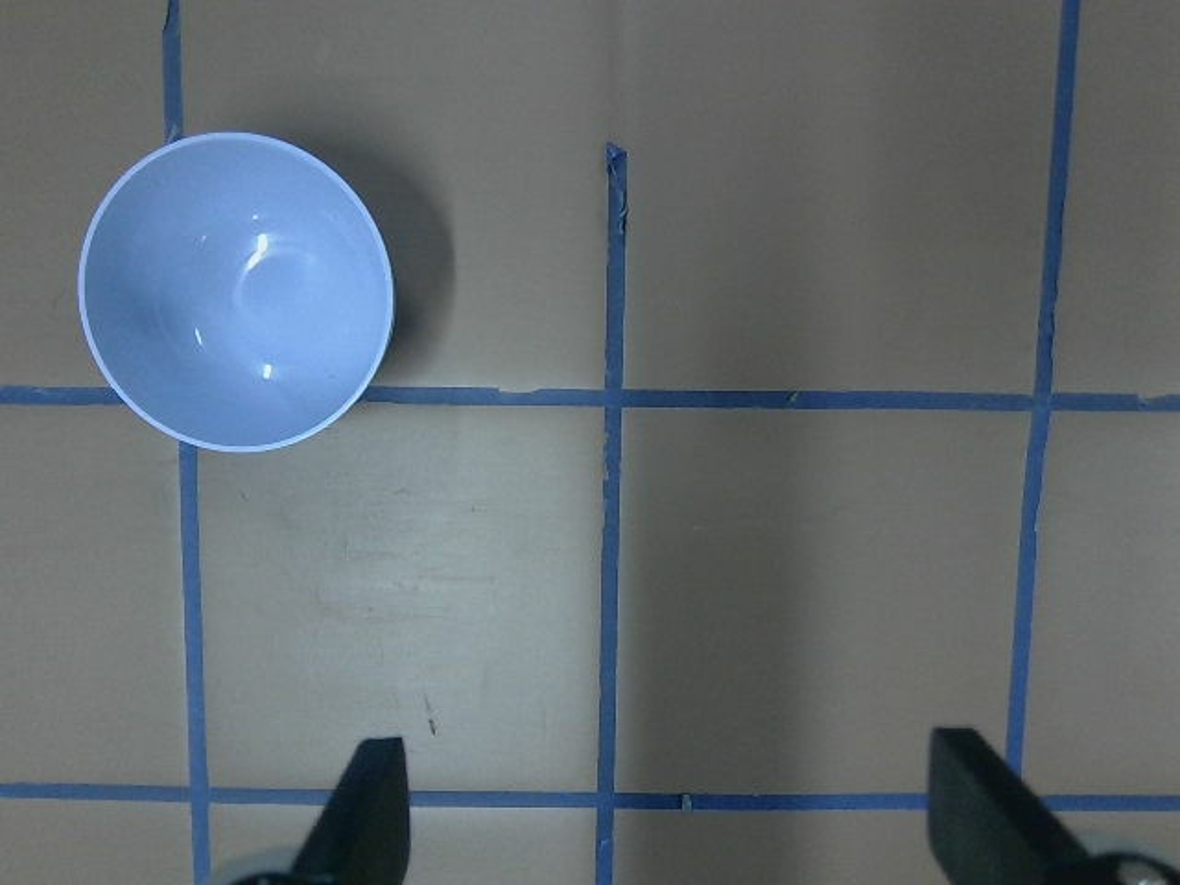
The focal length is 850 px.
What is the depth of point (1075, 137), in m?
0.46
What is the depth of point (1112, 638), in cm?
48.6
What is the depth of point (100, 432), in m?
0.48
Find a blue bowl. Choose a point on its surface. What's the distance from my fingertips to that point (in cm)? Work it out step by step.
Where the fingertips would meet: at (661, 752), depth ≈ 16.0 cm
Blue bowl: at (235, 277), depth ≈ 45.6 cm
Ahead = object depth - fingertip depth = 45.6 - 16.0 = 29.6 cm
Right of the fingertips ≈ -20.4 cm
Down from the fingertips ≈ -14.7 cm
Distance = √(ahead² + right² + down²) = √(29.6² + (-20.4)² + (-14.7)²) = 38.8 cm
